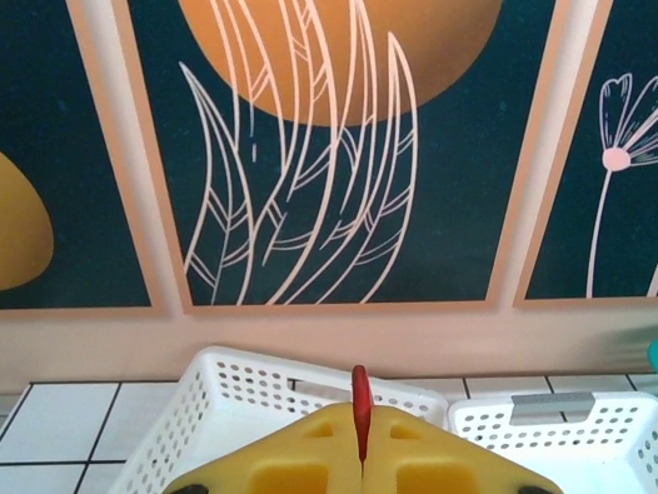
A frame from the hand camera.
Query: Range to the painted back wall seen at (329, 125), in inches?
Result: Its depth is about 16.0 inches.
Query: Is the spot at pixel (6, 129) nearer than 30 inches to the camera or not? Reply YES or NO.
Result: YES.
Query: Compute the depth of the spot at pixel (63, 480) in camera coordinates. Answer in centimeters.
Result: I'd estimate 48.0 centimeters.
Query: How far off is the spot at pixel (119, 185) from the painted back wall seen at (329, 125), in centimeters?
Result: Around 18.9 centimeters, point to point.
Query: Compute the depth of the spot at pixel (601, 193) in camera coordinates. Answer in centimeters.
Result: Its depth is about 44.6 centimeters.
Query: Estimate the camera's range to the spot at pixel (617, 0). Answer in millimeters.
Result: Looks like 353 millimeters.
